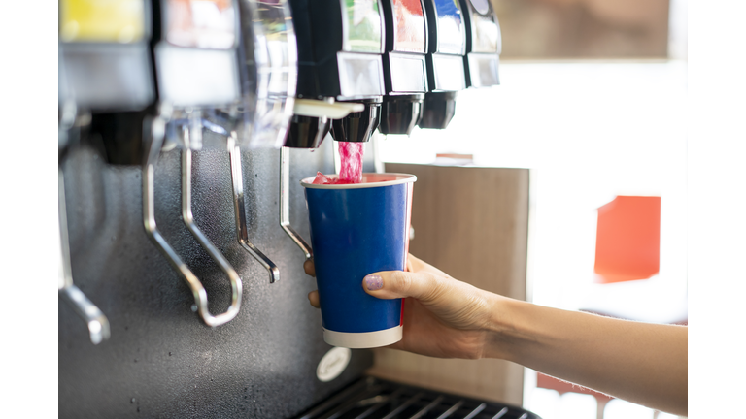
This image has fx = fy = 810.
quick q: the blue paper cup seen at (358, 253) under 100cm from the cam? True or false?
True
